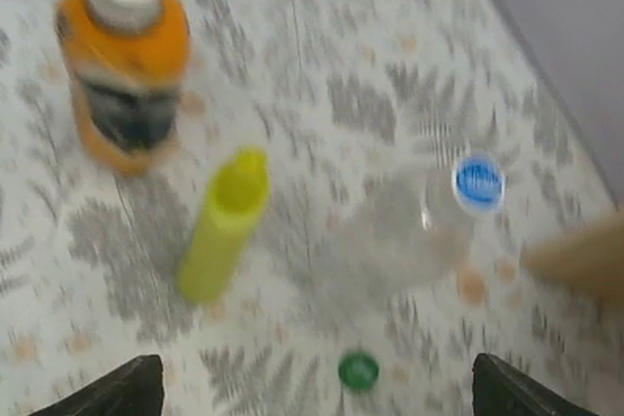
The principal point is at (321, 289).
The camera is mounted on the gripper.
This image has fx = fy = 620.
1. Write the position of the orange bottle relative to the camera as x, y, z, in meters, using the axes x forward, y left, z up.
(0.296, 0.097, 0.130)
